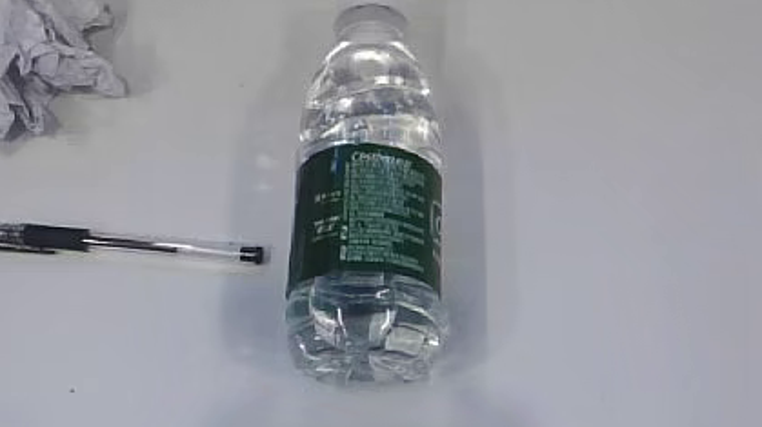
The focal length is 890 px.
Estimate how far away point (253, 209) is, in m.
0.41
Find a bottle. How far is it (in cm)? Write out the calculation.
Pixel: (366, 313)
Edges: (296, 180), (440, 176)
Size in pixels = √((440 - 296)² + (180 - 176)²) = 144 px
True size ≈ 5.7 cm
Depth = focal length · true size / size in pixels = 890 · 5.7 / 144 = 35.2 cm
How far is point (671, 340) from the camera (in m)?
0.36
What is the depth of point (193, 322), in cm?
39.3
